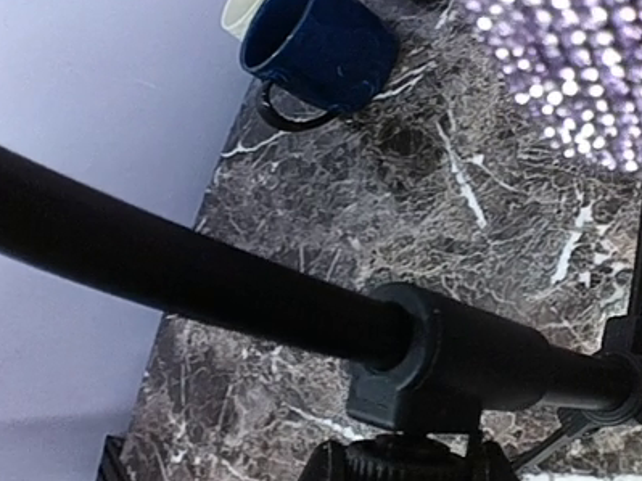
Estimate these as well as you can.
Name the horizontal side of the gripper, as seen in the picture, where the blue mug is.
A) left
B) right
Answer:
A
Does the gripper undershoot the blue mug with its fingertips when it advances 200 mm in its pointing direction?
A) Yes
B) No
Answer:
A
